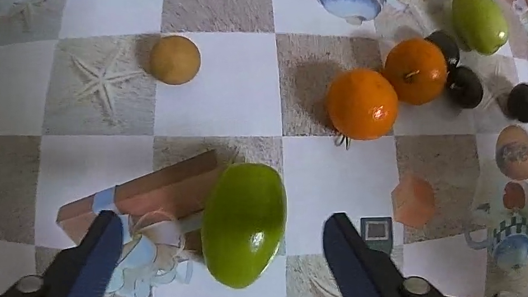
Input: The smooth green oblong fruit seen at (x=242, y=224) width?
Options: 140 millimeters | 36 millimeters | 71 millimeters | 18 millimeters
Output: 36 millimeters
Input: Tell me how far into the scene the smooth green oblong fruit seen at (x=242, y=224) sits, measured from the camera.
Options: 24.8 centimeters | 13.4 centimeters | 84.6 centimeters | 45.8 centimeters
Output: 13.4 centimeters
